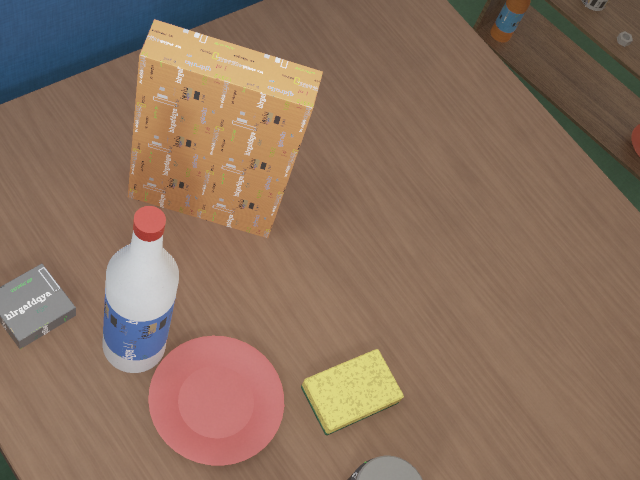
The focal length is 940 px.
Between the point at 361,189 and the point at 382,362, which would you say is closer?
the point at 382,362

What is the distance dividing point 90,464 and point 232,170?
381 mm

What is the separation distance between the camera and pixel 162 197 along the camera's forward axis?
123.4 centimetres

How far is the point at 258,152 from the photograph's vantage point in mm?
1109

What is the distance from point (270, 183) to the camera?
1157 mm

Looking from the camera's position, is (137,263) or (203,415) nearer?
(137,263)

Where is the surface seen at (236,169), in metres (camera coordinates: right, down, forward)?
(-0.101, -0.086, 1.147)

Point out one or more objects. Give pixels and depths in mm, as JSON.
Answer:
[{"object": "sponge", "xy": [351, 391], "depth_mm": 1158}, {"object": "plate", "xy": [216, 400], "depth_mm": 1137}]

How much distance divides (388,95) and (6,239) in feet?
1.965

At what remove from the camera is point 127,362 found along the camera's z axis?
1.107 m

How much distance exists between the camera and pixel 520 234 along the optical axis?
1.362 meters

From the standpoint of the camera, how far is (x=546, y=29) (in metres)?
2.710

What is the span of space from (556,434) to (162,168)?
1.991 ft

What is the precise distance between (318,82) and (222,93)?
0.106 m

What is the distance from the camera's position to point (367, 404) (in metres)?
1.155

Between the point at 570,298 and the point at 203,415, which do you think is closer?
the point at 203,415

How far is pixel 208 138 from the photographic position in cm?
110.6

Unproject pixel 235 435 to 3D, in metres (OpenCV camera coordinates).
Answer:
(-0.100, 0.232, 1.119)
